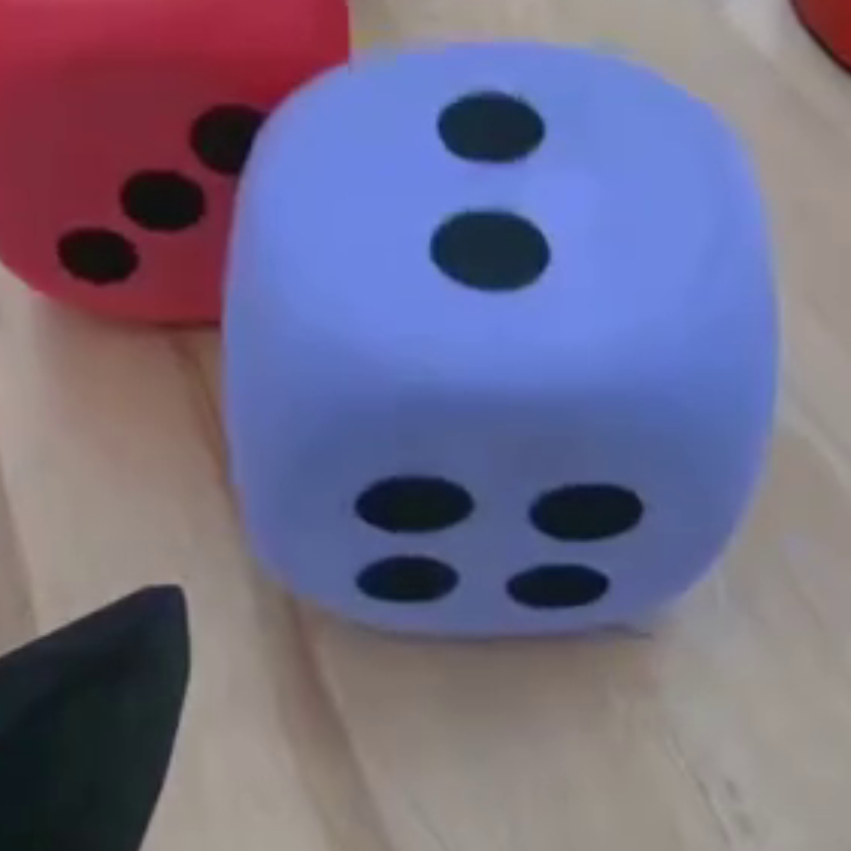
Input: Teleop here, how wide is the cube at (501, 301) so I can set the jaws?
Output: Close to 8.0 centimetres.
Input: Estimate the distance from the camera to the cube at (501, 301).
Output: 13.2 centimetres.
